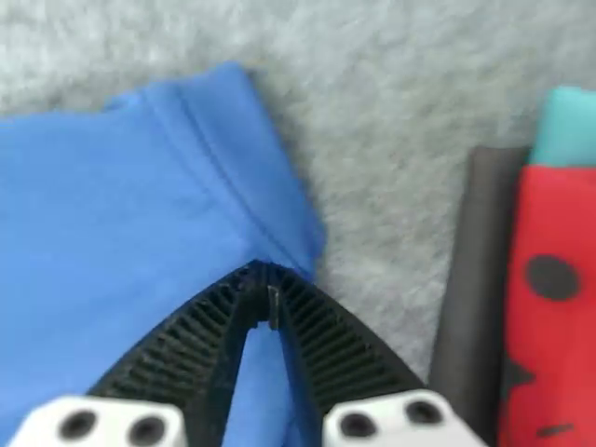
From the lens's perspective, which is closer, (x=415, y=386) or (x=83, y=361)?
(x=415, y=386)

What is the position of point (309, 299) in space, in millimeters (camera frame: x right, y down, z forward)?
(4, 22, 113)

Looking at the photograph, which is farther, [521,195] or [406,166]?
[406,166]

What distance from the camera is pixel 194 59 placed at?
10.9 centimetres

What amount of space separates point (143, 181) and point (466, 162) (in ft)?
0.289

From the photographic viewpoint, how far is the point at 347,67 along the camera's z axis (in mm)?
108

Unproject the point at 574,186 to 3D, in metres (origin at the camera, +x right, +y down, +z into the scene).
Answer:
(0.056, -0.006, 0.084)

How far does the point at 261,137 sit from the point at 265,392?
0.080 metres

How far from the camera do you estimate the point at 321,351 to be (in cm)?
9.5

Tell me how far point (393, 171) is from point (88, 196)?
3.35 inches

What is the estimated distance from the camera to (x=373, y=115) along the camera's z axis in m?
0.112

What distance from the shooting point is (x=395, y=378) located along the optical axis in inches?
3.41

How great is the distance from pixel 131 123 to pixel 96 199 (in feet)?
0.082

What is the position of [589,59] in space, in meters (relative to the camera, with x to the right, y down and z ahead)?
(0.073, -0.039, 0.103)

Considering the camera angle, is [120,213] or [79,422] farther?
[120,213]

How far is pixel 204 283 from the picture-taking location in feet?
0.415

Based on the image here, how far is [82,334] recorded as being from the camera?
132mm

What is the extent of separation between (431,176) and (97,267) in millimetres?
101

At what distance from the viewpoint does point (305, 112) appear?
11.2 centimetres

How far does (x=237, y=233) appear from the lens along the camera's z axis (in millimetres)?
121
